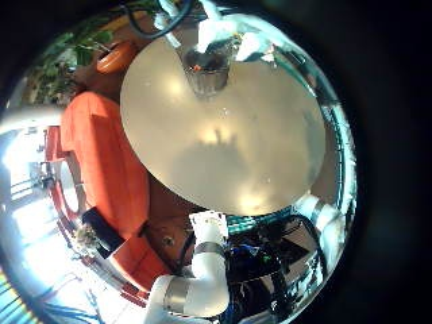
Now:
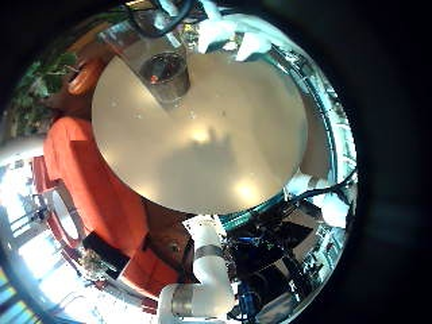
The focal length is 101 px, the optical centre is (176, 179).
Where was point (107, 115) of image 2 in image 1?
[137, 94]
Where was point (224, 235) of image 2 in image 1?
[226, 237]
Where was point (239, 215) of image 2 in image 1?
[244, 221]
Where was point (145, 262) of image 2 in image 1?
[137, 248]
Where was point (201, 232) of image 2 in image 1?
[206, 229]
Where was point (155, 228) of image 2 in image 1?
[155, 218]
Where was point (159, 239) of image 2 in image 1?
[157, 229]
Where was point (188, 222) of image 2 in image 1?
[195, 215]
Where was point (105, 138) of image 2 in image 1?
[131, 116]
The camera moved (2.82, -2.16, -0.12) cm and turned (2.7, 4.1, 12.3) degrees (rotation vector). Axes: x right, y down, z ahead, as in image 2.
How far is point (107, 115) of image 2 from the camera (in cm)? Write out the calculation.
In image 1: (137, 94)
Lens distortion: too large to triangulate
Estimated depth ≈ 28.0 cm
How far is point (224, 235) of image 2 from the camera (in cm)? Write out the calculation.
In image 1: (226, 237)
Lens distortion: too large to triangulate
Estimated depth ≈ 37.1 cm
